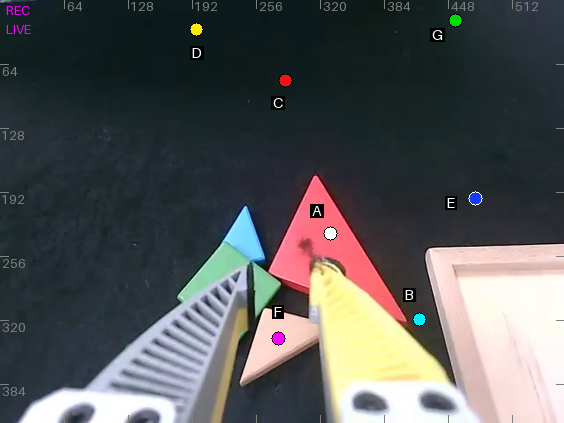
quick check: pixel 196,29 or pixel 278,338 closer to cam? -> Pixel 278,338
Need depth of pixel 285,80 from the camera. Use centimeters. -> 28.2 cm
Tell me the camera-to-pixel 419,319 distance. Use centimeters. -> 18.6 cm
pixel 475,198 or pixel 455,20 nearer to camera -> Pixel 475,198
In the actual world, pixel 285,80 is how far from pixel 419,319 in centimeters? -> 18.0 cm
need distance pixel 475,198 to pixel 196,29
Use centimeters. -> 24.2 cm
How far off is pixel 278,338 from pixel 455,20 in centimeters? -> 27.4 cm
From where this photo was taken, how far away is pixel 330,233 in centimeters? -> 20.5 cm
